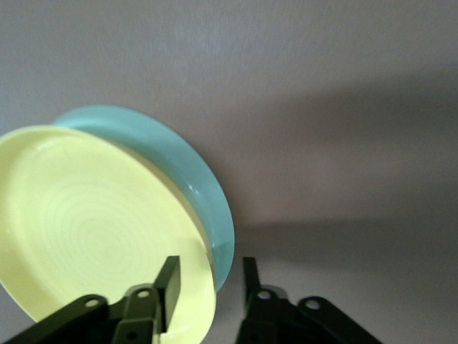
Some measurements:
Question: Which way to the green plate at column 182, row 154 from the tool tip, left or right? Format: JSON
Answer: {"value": "left"}

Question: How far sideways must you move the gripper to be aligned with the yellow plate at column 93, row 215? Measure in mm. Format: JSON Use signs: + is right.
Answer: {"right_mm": -90}

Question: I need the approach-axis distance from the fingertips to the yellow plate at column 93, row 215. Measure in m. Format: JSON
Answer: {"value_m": 0.043}

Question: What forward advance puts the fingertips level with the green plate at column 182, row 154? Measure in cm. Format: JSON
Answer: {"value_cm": 2.5}

